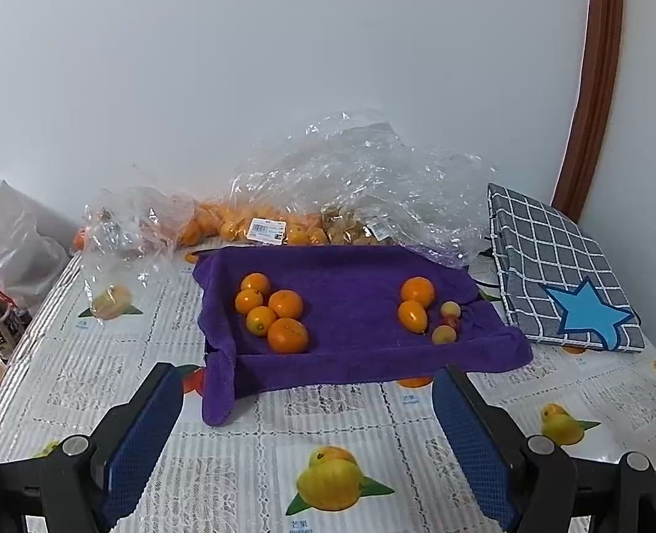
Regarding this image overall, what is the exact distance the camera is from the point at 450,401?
0.328ft

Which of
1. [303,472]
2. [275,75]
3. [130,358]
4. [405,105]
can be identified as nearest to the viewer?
[303,472]

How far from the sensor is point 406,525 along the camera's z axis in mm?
237

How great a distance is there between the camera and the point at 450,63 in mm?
563

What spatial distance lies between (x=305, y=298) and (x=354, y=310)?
0.205ft

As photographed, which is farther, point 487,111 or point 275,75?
point 487,111

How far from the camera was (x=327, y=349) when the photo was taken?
39.8 centimetres

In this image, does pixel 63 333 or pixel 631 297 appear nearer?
pixel 63 333

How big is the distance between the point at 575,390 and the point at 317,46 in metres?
0.60

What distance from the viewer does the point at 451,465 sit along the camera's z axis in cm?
28.4

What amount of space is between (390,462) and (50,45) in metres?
0.76

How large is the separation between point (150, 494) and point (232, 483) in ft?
0.22

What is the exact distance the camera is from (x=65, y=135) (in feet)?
1.71

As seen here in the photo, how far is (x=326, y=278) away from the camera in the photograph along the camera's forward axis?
0.51m

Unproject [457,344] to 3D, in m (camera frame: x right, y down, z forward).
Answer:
(0.134, 0.081, 0.369)

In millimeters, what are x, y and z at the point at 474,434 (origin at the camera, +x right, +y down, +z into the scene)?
(37, 42, 82)

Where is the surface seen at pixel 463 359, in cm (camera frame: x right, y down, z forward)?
(14.5, 9.9, 37.6)

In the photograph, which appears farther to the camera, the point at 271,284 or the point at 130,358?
the point at 271,284

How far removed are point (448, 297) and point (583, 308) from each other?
8.43 inches

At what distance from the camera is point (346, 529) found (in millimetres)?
233

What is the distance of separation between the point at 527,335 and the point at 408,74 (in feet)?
1.48

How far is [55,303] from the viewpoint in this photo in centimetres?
41.1

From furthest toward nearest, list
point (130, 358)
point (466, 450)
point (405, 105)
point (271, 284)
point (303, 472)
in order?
point (405, 105), point (271, 284), point (130, 358), point (303, 472), point (466, 450)
